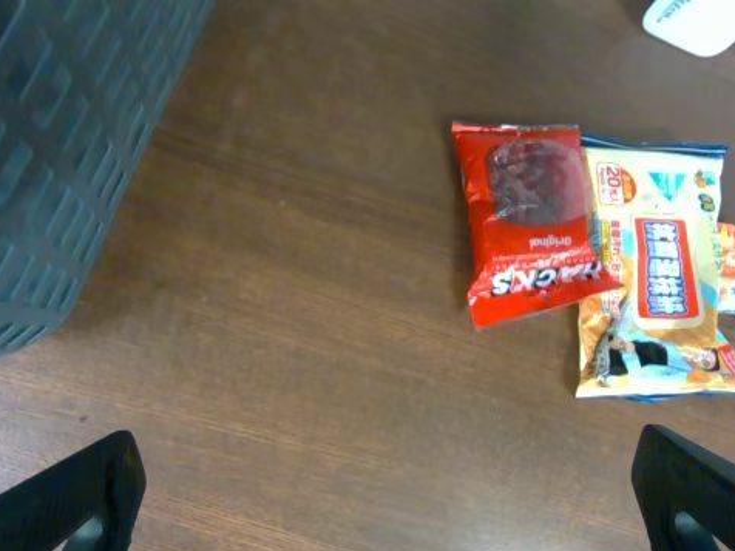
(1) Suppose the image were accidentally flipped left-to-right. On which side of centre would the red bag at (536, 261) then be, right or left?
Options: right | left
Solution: left
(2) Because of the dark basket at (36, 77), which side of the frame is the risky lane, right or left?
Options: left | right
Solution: left
